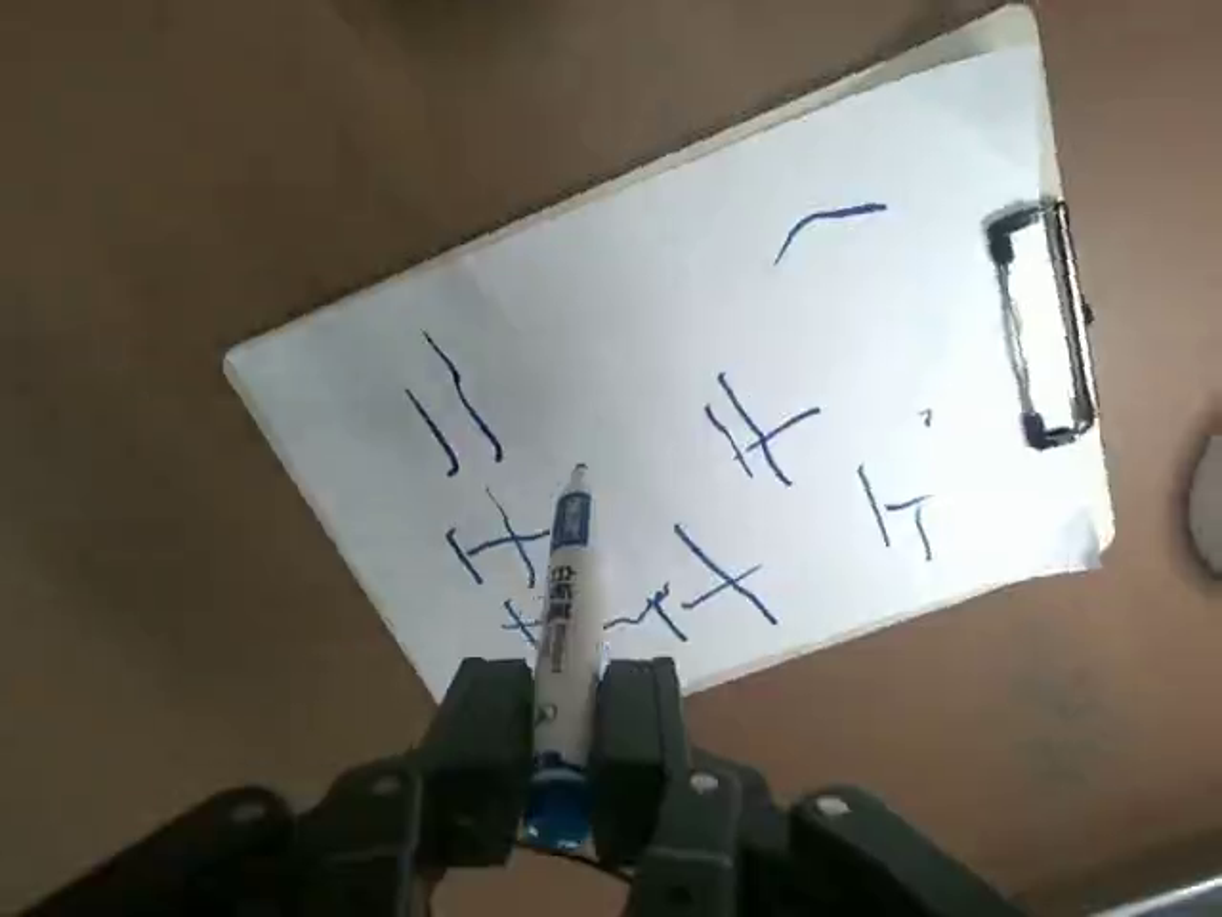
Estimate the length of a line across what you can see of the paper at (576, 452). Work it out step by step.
Real size ≈ 27.8 cm
Edges: (329, 530), (1002, 320)
Size in the image = √((1002 − 329)² + (530 − 320)²) = 705 px
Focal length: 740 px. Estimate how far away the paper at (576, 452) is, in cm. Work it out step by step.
Distance = focal length × real size / size in the image = 740 × 27.8 / 705 = 29.2 cm
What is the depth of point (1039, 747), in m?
0.36
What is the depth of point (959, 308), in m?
0.28
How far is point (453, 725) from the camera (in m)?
0.12
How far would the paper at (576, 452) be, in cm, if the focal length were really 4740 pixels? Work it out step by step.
Distance = focal length × real size / size in the image = 4740 × 27.8 / 705 = 186.9 cm
